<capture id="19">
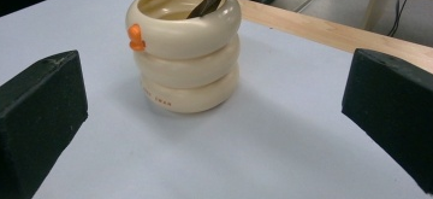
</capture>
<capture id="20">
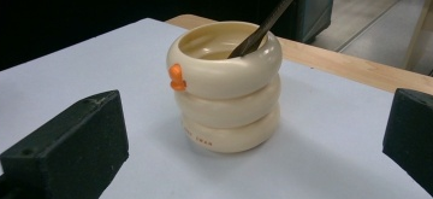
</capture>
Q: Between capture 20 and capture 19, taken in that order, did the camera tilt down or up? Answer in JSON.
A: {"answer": "down"}
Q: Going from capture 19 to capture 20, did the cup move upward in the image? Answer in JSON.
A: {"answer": "no"}
